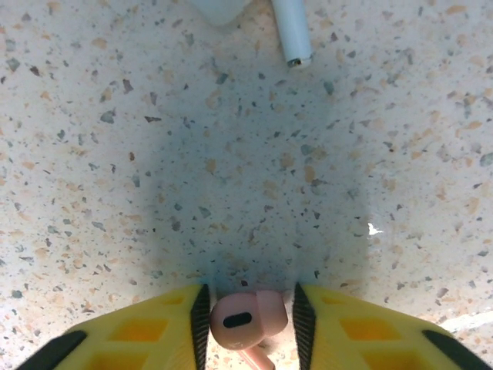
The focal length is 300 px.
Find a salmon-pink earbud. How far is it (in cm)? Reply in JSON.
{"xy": [246, 314], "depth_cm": 8.2}
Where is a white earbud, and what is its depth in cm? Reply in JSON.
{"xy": [292, 31], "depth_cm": 6.5}
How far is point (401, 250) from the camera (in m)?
0.085
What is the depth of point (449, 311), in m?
0.090
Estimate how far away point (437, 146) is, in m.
0.075
